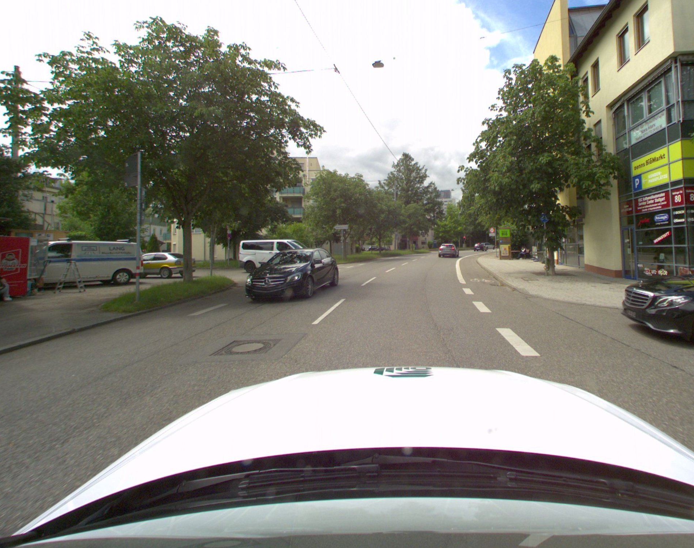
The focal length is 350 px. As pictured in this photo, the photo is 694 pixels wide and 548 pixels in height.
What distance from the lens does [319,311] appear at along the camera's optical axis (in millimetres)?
8406

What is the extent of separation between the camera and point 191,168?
45.5 feet

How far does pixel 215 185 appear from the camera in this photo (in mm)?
15175

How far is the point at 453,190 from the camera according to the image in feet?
164

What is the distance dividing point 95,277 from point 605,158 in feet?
74.3

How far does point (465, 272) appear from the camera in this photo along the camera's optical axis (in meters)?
19.0

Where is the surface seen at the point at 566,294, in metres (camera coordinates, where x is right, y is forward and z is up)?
(6.85, 10.22, -0.67)

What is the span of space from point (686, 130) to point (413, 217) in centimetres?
4701

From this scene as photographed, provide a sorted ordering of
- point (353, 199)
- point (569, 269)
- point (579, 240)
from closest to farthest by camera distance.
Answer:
point (569, 269)
point (579, 240)
point (353, 199)

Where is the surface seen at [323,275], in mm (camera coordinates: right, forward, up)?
(-682, 11955, -39)

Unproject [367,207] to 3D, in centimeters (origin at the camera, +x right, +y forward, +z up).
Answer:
(226, 3507, 661)

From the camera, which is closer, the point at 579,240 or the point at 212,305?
the point at 212,305

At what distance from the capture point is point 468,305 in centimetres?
858

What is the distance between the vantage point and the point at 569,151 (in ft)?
54.1

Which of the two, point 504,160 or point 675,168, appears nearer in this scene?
point 675,168

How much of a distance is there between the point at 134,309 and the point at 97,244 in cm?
904

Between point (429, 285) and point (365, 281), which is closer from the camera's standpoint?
point (429, 285)

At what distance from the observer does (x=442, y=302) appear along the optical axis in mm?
9114

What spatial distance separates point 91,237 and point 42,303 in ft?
30.7

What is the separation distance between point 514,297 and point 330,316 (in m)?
5.71

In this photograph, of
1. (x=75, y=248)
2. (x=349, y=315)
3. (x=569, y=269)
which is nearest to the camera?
(x=349, y=315)

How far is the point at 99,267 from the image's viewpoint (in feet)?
55.4

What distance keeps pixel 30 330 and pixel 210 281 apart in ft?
25.5
